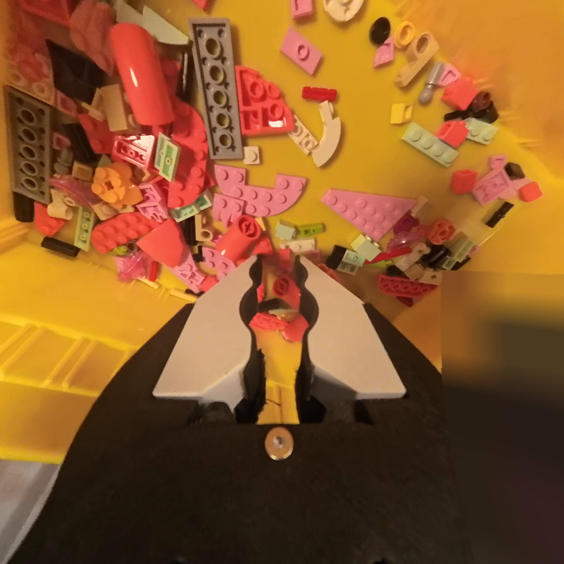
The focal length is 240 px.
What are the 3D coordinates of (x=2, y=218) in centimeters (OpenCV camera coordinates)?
(-14.8, -3.4, 12.6)

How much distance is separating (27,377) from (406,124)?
21.3cm

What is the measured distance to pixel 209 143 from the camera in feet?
0.37

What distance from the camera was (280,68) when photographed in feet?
0.34

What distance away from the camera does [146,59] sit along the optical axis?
8.7 cm

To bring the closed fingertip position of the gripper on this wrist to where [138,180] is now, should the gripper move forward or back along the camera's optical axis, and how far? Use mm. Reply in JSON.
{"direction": "back", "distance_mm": 30}

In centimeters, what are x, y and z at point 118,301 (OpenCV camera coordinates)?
(-10.2, 1.2, 14.7)

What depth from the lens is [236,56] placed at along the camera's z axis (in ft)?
0.33

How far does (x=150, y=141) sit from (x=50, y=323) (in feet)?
0.35

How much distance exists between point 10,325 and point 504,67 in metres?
0.24

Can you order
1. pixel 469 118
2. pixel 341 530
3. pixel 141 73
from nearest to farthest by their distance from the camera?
1. pixel 341 530
2. pixel 141 73
3. pixel 469 118

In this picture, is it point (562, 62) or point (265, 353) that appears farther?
point (265, 353)

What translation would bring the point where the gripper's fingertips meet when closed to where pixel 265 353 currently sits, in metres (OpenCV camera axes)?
(-0.013, 0.069, 0.028)

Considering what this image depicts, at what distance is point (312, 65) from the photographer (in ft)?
0.33

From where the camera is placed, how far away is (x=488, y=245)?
0.524 feet

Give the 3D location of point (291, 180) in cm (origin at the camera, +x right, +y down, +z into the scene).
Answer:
(0.5, -5.5, 12.7)

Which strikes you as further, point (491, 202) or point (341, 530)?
point (491, 202)

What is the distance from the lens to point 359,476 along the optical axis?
4.5 centimetres

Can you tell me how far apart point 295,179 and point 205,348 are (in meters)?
0.10

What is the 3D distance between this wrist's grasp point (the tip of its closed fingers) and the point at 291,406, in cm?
10.1

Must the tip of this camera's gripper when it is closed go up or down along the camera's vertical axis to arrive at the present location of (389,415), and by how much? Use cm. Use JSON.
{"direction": "down", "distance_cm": 4.8}

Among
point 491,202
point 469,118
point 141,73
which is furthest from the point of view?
point 491,202

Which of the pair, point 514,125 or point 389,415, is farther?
point 514,125

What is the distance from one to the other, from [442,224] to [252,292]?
0.429ft

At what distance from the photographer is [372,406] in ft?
0.20

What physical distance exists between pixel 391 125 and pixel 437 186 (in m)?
0.05

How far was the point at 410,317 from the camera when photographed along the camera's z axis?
197 millimetres
